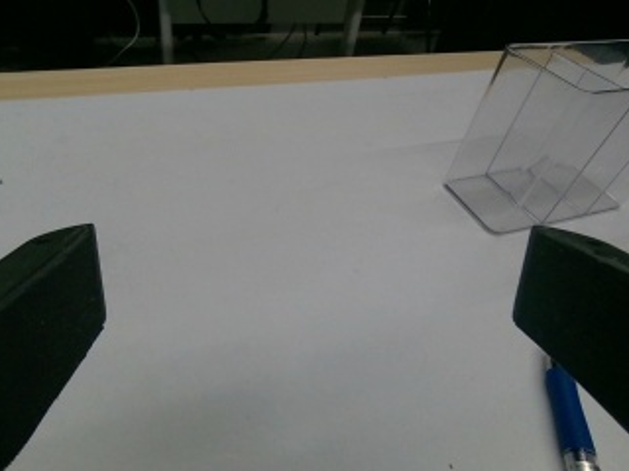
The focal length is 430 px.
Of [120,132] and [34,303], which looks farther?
[120,132]

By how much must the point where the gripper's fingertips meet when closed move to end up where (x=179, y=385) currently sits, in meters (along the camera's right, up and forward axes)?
(-0.059, -0.063, 0.067)

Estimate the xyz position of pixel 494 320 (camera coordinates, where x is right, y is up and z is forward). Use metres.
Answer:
(0.096, -0.046, 0.236)

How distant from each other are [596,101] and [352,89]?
23.2 centimetres

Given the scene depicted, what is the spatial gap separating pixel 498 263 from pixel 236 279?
16.0cm

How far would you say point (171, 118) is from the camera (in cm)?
32.9

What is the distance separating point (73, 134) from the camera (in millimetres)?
295

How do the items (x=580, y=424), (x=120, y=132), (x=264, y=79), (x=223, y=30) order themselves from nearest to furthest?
(x=580, y=424)
(x=120, y=132)
(x=264, y=79)
(x=223, y=30)

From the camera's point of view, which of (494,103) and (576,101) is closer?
(576,101)

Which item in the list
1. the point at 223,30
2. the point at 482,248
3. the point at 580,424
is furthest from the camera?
the point at 223,30

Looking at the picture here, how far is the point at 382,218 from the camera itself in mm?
282

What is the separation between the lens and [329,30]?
2.065m

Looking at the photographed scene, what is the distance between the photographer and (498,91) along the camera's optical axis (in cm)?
24.3

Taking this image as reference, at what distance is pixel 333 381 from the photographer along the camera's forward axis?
19.4 cm

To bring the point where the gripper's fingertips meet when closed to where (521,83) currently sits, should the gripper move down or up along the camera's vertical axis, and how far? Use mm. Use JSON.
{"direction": "up", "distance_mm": 81}

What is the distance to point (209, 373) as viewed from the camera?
18.6cm

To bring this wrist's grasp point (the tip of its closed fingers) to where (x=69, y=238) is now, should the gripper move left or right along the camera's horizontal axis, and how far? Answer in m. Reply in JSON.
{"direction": "left", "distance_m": 0.047}

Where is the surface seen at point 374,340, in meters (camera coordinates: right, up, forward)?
(0.029, -0.052, 0.214)

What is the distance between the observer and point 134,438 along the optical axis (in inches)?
6.35

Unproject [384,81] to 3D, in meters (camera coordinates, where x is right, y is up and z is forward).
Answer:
(0.069, 0.156, 0.436)

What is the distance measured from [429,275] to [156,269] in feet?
0.503

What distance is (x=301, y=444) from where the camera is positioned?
0.172 m

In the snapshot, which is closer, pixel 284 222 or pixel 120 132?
pixel 284 222

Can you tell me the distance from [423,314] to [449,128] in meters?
0.218

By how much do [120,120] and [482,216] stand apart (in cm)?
26.9

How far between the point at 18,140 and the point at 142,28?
1595 millimetres

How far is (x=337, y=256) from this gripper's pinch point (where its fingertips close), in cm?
14.0
